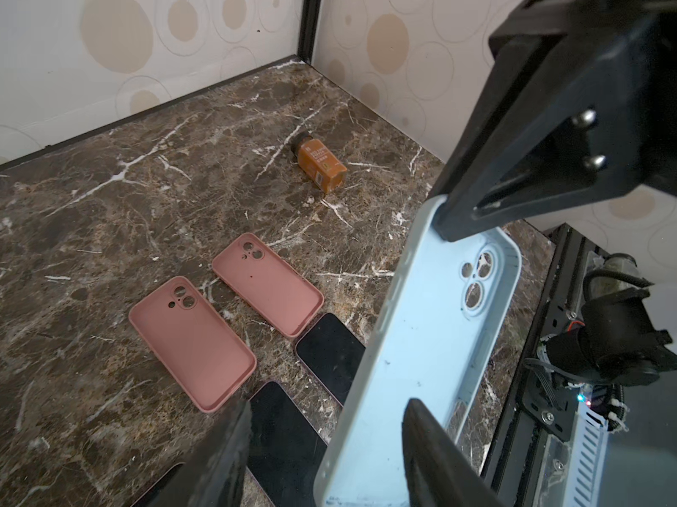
Prompt: Suppose the fingers open to 7 cm. Is the brown bottle near (320,164) narrow enough to slip between them? Return a boolean.
Response: True

Prompt: Does the brown bottle near (320,164) lie closer to the camera than the case near (419,352), or farther from it?
Response: farther

Prompt: From the case near (419,352), is the brown bottle near (320,164) down or up in the frame?
Response: up

